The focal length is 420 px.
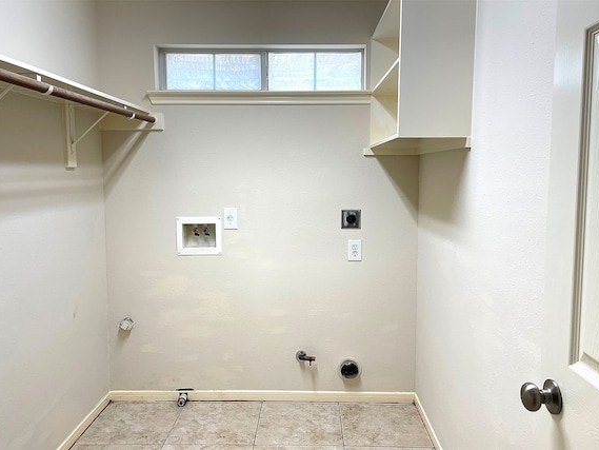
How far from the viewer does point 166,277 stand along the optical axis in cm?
245

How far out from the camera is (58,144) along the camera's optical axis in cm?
193

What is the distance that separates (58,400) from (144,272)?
76 centimetres

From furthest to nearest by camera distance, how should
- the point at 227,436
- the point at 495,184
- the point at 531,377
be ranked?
the point at 227,436 → the point at 495,184 → the point at 531,377

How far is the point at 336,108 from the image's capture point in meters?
2.34

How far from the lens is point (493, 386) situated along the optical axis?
1404 mm

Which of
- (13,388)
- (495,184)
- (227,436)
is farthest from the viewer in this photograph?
(227,436)

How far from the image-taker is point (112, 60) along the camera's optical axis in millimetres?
2326

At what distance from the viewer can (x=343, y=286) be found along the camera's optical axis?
245 cm

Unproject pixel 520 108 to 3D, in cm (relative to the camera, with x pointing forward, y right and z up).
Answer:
(121, 64, 34)

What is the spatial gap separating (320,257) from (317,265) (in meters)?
0.05

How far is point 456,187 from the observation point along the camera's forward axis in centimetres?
176

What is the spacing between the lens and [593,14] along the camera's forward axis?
0.70m

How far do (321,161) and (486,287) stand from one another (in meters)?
1.21

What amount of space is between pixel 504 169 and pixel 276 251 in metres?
1.41

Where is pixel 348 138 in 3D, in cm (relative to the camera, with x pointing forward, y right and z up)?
(236, 28, 49)

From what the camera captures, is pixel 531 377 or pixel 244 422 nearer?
pixel 531 377

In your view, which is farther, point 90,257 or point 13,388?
point 90,257

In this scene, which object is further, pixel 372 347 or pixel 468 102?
pixel 372 347

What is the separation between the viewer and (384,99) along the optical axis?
2.31 meters

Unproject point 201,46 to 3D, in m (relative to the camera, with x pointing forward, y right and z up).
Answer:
(2.36, -0.55, 1.01)

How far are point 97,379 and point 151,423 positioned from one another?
0.40m

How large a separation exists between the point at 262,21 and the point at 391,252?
4.86ft
